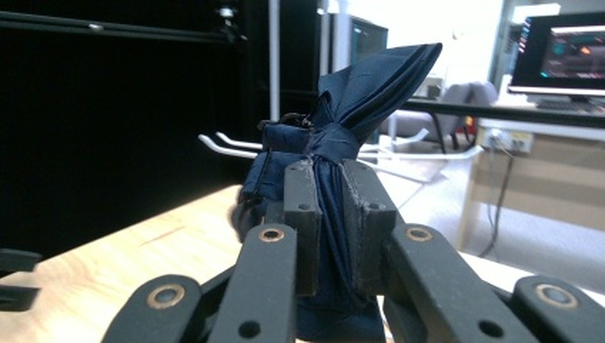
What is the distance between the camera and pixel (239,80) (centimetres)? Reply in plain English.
Depth: 148 centimeters.
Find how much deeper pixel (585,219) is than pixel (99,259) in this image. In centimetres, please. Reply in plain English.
Something like 74 centimeters.
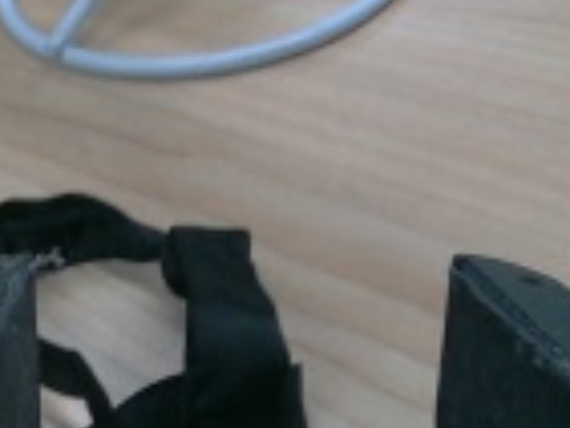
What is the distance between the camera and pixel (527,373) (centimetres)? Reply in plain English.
Depth: 9 centimeters.
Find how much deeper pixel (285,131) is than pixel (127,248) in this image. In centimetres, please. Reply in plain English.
Something like 3 centimeters.
